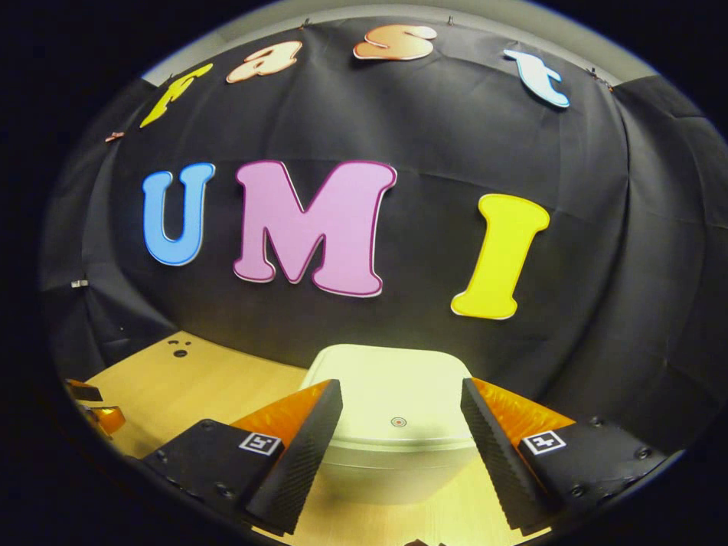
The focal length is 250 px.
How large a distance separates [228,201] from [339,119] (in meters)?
0.314

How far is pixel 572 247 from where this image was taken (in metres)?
0.397

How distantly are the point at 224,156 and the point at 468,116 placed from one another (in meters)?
0.547

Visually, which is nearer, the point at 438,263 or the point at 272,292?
the point at 438,263

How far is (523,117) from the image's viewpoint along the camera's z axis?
342mm

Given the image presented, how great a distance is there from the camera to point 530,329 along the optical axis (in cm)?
47.4

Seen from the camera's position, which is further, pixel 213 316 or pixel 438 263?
pixel 213 316

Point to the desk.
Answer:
[163,387]

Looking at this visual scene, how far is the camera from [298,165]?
0.445 meters

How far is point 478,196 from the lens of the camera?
16.25 inches

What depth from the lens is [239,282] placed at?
1.837 feet

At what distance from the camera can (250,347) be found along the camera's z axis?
675 millimetres

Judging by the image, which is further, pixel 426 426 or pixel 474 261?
pixel 474 261

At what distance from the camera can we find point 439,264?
470 millimetres

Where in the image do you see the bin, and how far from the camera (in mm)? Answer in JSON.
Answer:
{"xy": [393, 426], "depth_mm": 185}

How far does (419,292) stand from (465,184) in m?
0.267

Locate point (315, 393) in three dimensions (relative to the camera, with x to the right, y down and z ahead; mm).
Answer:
(-31, 79, 126)

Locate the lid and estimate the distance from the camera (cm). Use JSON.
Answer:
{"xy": [389, 387], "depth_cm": 24.9}

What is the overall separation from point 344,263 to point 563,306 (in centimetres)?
52.8

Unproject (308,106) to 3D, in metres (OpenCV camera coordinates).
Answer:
(-0.137, -0.406, 0.402)
